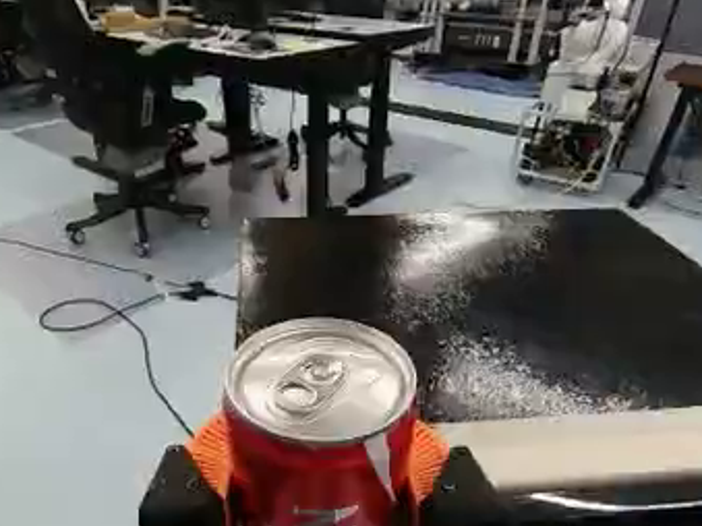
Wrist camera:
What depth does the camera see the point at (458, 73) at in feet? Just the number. 20.3
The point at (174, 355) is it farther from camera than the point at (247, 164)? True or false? false
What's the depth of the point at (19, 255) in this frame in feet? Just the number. 6.9
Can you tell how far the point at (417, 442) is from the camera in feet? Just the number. 0.5
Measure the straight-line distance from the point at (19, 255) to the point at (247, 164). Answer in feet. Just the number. 5.1
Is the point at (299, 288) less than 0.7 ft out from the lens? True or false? false
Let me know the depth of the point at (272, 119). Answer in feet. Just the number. 13.9
